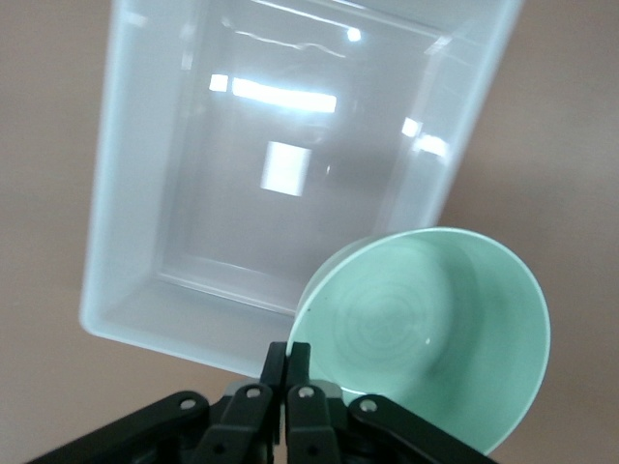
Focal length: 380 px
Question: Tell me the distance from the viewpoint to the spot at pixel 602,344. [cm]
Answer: 39.0 centimetres

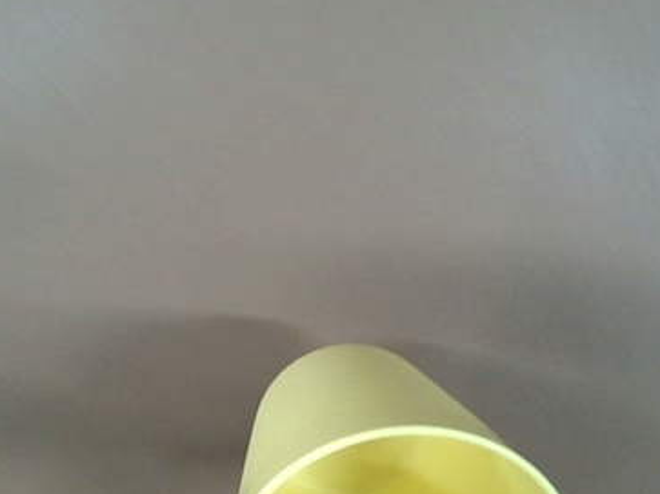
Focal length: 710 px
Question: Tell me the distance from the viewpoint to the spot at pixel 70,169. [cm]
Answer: 23.8 centimetres

